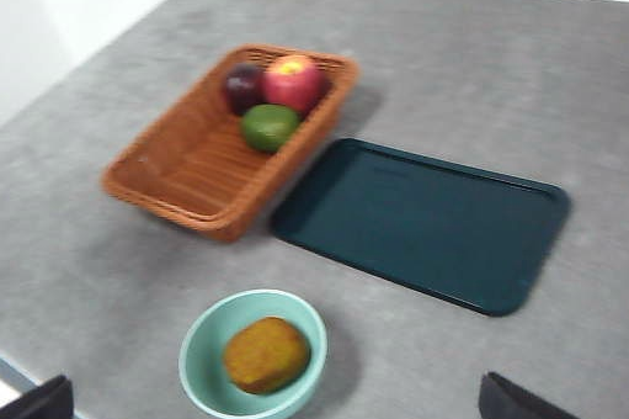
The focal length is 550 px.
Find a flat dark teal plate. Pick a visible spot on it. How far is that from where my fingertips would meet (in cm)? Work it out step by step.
Where the fingertips would meet: at (280, 391), depth: about 12.3 cm
Flat dark teal plate: at (422, 222), depth: about 55.9 cm
Ahead = object depth - fingertip depth = 55.9 - 12.3 = 43.6 cm
Right of the fingertips: about 14.7 cm
Down from the fingertips: about -6.6 cm
Distance = sqrt(ahead^2 + right^2 + down^2) = sqrt(43.6^2 + 14.7^2 + (-6.6)^2) = 46.5 cm
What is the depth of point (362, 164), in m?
0.632
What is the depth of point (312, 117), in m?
0.608
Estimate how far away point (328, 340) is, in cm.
50.4
